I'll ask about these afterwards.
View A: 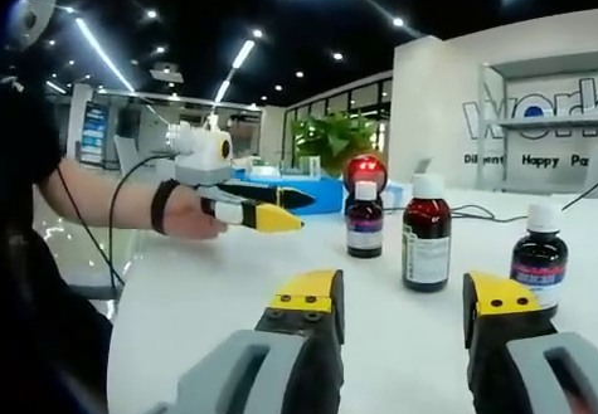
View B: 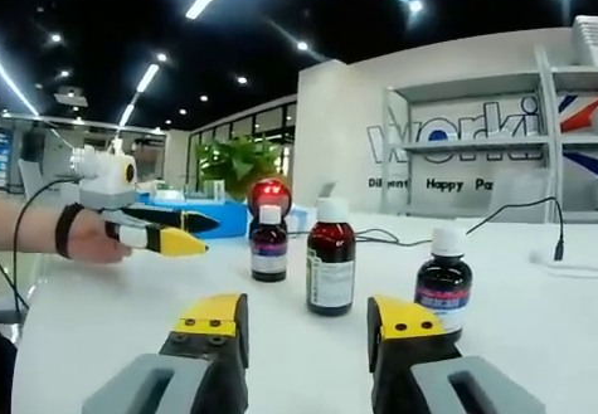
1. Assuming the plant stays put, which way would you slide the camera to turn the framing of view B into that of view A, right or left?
Left.
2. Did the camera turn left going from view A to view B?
No.
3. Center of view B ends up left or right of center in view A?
Right.
